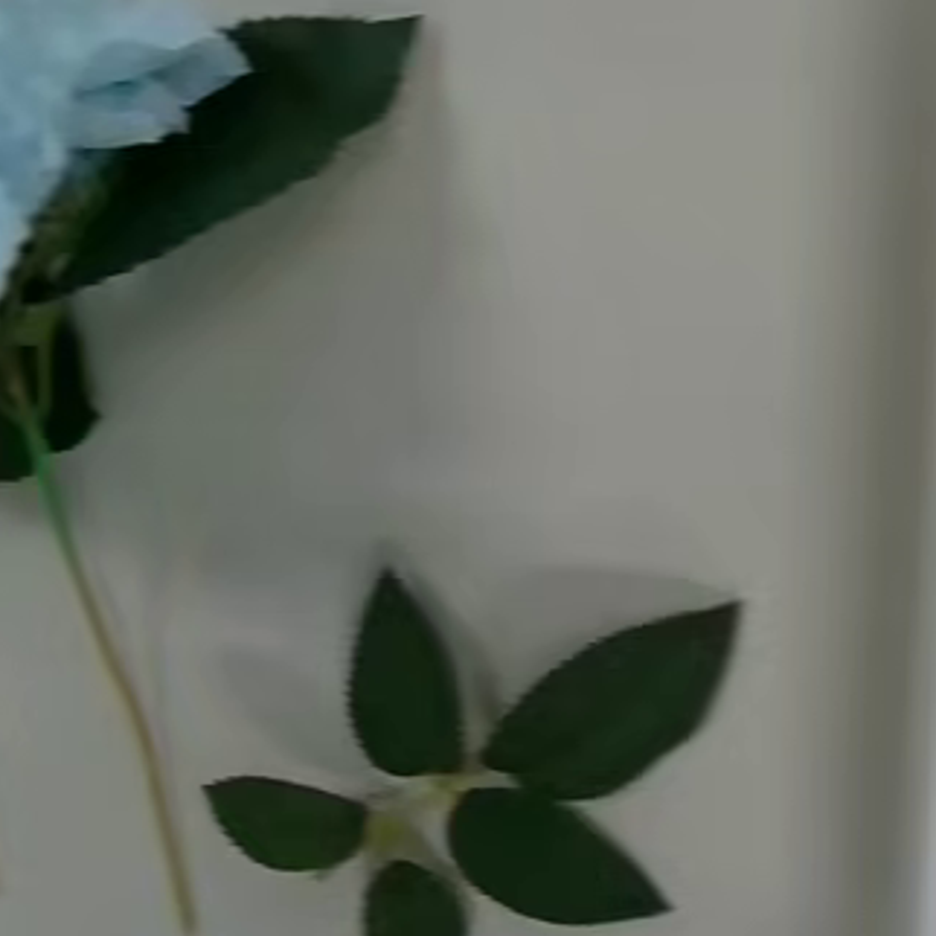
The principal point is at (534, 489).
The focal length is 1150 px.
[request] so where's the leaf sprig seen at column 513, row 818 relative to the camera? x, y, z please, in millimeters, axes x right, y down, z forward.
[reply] -6, 85, 297
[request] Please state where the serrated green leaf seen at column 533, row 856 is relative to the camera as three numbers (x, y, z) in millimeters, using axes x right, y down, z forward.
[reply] 0, 95, 297
